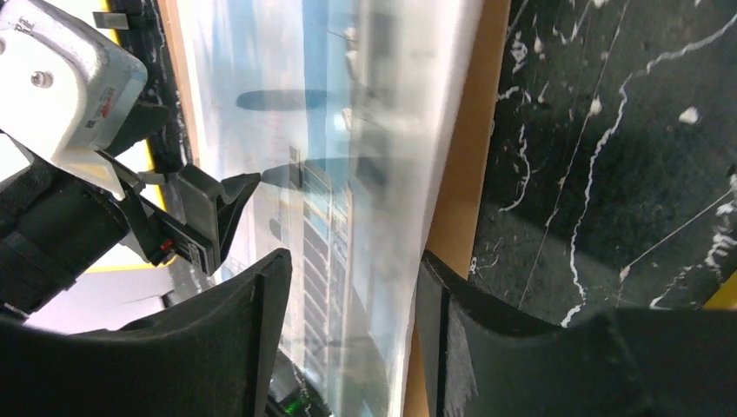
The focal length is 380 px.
Find the distance between the point at (x=392, y=146) and the camera. Give it in cm.
Answer: 19.8 centimeters
From where this photo was taken, how far away is the point at (x=319, y=235) in cm?
Answer: 26.9 centimeters
Tell me which of the point at (x=275, y=261) and the point at (x=294, y=140) sits nearer to the lens.
Answer: the point at (x=275, y=261)
Report the point-to-point distance between the point at (x=481, y=244) and the point at (x=319, y=235). Give it in cm.
Answer: 12.3 centimeters
